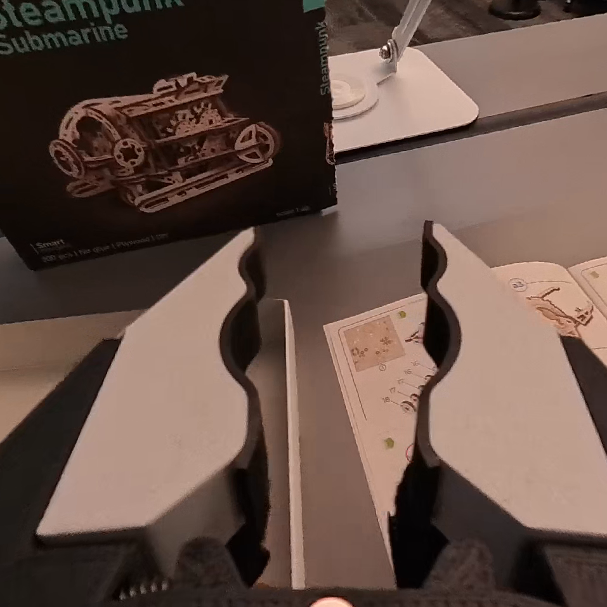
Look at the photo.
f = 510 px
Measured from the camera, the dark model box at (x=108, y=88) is 25.9 cm away.
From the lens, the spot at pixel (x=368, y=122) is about 41.4 cm away.
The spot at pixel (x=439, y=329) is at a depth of 10.0 cm.
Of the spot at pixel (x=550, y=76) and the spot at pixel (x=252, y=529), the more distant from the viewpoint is the spot at pixel (x=550, y=76).
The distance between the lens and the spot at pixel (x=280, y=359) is 27.1 cm.
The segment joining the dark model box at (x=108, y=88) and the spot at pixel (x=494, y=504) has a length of 26.4 cm.
